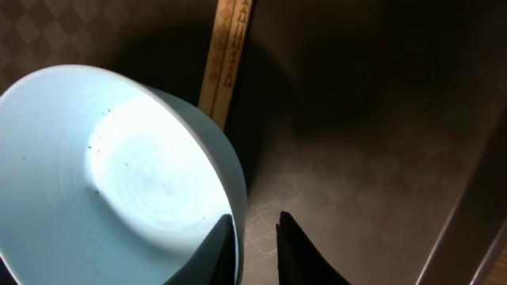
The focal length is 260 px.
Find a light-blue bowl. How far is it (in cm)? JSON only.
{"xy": [120, 174], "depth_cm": 13.4}
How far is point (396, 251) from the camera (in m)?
0.137
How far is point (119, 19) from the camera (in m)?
0.132
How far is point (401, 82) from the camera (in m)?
0.118
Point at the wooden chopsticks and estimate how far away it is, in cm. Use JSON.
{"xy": [226, 55], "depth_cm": 12.5}
